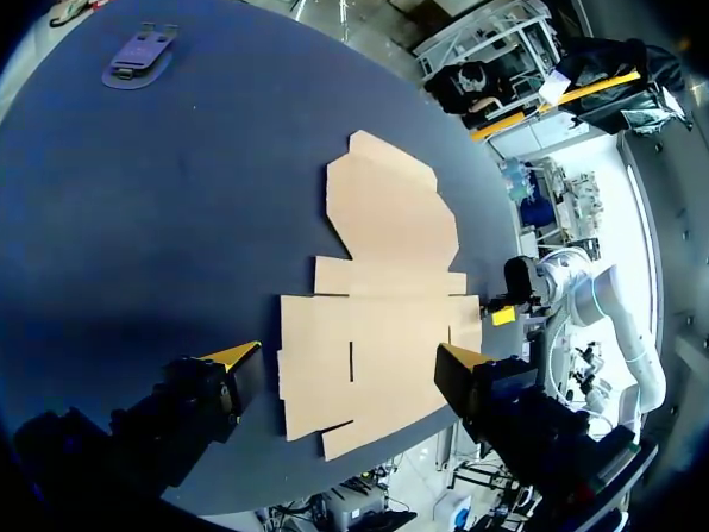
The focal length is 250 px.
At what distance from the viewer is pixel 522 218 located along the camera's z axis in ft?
11.893

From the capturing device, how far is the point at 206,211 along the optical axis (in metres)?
0.182

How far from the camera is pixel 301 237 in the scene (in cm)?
23.6

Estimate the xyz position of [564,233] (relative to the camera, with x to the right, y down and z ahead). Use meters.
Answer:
(3.499, -0.492, 3.076)

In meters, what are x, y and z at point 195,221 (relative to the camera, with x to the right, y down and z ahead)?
(-0.131, -0.035, 0.175)

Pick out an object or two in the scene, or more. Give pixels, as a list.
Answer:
- metal phone stand (135, 58)

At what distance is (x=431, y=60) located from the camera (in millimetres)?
2231

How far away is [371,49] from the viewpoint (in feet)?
5.896

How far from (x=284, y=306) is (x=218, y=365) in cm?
14.0

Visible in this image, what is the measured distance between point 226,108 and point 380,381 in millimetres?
344

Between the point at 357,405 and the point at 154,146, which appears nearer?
the point at 154,146

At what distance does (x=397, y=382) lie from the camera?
0.932 feet

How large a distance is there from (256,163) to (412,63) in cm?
321.9

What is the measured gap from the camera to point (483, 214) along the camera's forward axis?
0.531 metres

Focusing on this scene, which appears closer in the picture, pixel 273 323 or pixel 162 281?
pixel 162 281

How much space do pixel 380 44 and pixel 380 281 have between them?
2.926 m

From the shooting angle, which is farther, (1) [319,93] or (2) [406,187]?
(2) [406,187]

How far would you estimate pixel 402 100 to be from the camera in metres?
0.407
